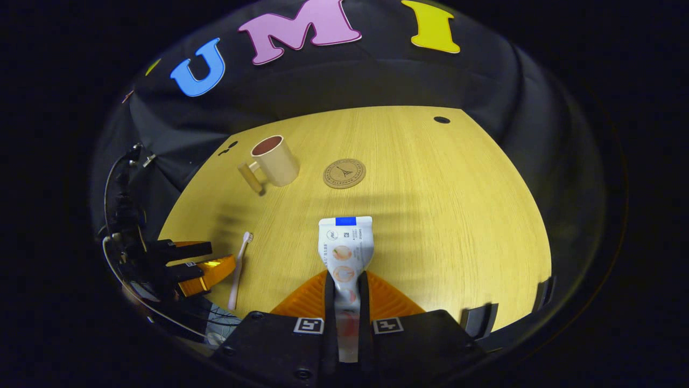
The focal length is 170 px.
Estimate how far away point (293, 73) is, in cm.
42.2
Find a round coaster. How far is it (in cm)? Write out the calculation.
Position in the image: (345, 173)
Opposite edges: (323, 173), (365, 173)
Size in pixels = 365 - 323 = 42 px
Physical size ≈ 8.8 cm
Depth = focal length · physical size / size in pixels = 170 · 8.8 / 42 = 35.6 cm
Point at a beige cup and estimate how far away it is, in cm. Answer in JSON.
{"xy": [271, 154], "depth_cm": 30.5}
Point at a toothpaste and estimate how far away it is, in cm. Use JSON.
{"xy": [345, 232], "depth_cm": 13.5}
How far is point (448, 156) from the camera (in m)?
0.325
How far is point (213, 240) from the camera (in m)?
0.304
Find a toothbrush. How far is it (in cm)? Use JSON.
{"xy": [247, 235], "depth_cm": 27.8}
